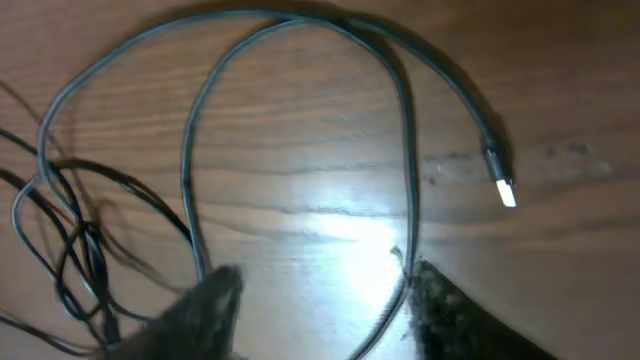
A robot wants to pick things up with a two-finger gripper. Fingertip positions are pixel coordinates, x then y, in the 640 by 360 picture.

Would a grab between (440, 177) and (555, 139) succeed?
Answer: Yes

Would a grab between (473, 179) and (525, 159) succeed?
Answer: Yes

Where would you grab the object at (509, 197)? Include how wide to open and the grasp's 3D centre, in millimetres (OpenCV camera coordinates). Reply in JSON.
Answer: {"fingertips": [[464, 177], [531, 152]], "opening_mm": 31, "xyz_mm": [87, -6, 156]}

